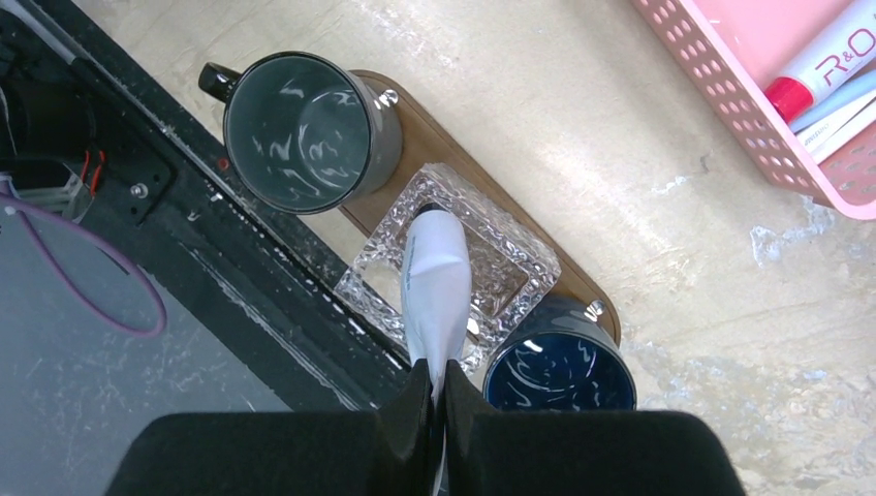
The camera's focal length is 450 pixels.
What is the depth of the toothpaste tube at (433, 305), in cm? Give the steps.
True size ~ 2.7 cm
Edges: (402, 305), (469, 305)
Size in pixels = 469 - 402 = 67 px
Distance = focal length * true size / size in pixels = 450 * 2.7 / 67 = 18.1 cm
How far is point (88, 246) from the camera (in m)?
0.420
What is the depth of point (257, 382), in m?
0.423
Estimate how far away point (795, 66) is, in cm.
28.1
